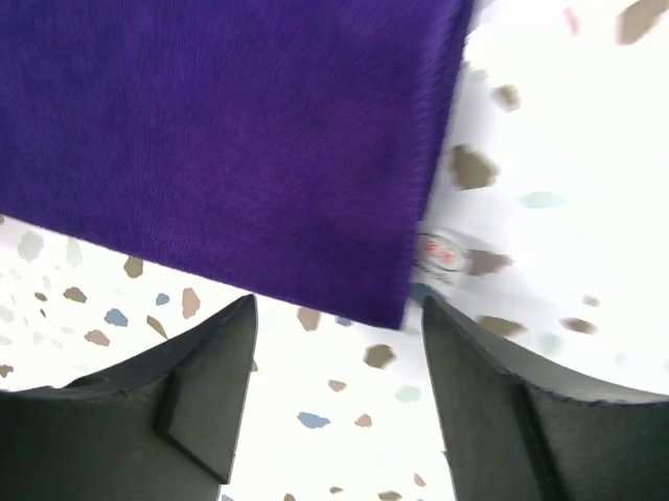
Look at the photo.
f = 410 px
**Question:** The point at (254, 208) is how far from the camera? A rough figure will do. Tell me briefly.
**Answer:** Looks like 0.18 metres.

**Question:** What is the depth separation between the point at (623, 396) and the point at (451, 69), the farther of the two? A rough figure will do. Tell me briefly.
**Answer:** Looks like 0.08 metres.

**Question:** dist the point at (515, 347) to the point at (254, 208)? A rough figure will do. Tell me briefly.
**Answer:** About 0.13 metres.

**Question:** Is the gap between the camera and the point at (400, 243) smaller than 0.3 metres? Answer yes or no.
**Answer:** Yes.

**Question:** The point at (269, 215) vs the point at (469, 40): is the first one farther from the camera? Answer yes or no.
**Answer:** Yes.

**Question:** Find the depth of the point at (515, 347). A rough figure will do. Tell me briefly.
**Answer:** About 0.10 metres from the camera.

**Question:** I'd like to know the distance between the point at (623, 396) and the point at (469, 40). A rough figure will do. Tell me briefly.
**Answer:** Best guess: 0.13 metres.

